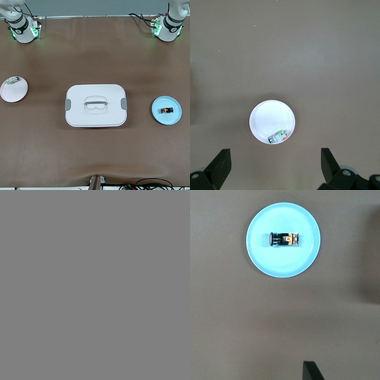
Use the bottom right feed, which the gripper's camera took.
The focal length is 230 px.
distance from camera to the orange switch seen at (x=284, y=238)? 555 mm
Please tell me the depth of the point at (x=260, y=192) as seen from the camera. 569 mm
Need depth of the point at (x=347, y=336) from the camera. 663 mm
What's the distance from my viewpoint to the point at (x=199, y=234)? 562 mm
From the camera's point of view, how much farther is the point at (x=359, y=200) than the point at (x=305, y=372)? 461 mm
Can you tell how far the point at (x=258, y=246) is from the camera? 584 mm
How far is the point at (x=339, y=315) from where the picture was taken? 650 mm
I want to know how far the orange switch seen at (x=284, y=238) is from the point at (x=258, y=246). 74 mm
